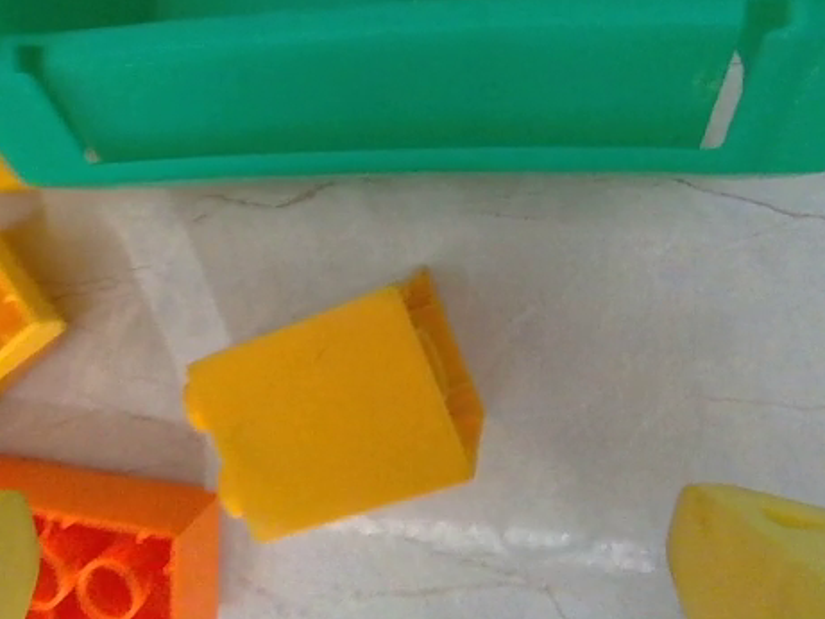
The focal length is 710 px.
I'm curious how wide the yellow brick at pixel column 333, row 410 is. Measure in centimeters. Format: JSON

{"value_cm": 3.1}

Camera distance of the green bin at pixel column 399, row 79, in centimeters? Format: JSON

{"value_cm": 8.9}

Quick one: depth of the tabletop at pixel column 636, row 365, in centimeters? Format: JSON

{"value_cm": 12.6}

